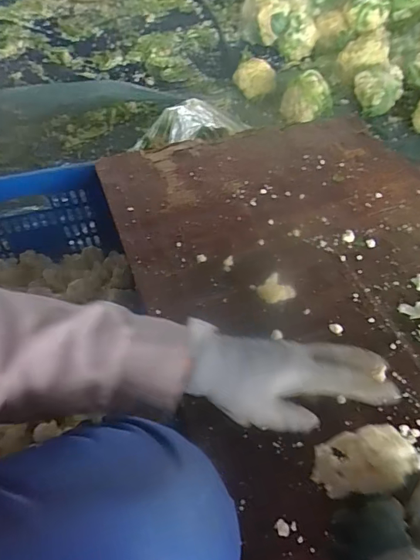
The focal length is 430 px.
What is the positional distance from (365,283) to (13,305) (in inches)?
16.56

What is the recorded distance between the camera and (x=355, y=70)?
1.42m

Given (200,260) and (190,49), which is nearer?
(200,260)

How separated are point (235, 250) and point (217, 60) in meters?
1.27

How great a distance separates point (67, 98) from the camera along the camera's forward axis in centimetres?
144.9

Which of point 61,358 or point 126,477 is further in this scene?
point 61,358

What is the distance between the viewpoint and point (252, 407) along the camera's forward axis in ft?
1.17

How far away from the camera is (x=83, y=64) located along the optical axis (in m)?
1.62

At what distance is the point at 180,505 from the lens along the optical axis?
0.766 ft

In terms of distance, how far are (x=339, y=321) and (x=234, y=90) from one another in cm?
115.6

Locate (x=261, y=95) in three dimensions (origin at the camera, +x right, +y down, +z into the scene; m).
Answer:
(0.172, -0.609, 1.433)

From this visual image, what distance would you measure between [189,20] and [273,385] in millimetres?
1889

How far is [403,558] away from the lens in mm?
288

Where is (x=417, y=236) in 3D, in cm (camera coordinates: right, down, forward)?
(29.2, -6.0, 60.9)

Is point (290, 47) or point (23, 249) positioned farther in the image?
point (290, 47)

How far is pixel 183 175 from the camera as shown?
709mm

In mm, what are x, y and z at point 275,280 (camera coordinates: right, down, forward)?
(83, 1, 548)

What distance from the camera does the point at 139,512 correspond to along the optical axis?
9.10 inches

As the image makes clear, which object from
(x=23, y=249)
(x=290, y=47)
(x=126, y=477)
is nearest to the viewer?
(x=126, y=477)

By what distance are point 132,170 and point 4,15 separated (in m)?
1.78

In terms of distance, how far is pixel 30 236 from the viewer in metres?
0.86

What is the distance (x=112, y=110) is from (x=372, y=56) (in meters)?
0.85

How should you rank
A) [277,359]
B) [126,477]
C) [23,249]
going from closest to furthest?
[126,477] → [277,359] → [23,249]
